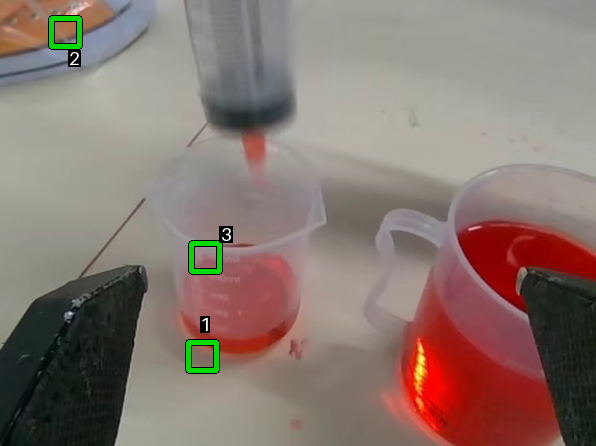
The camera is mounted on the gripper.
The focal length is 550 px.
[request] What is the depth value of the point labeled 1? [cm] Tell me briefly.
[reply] The depth is 27.8 cm.
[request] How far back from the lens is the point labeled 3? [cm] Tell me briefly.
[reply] Close to 24.4 cm.
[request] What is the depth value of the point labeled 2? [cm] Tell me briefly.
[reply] About 43.9 cm from the camera.
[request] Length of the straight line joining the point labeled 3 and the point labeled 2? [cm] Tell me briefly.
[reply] About 29.7 cm apart.
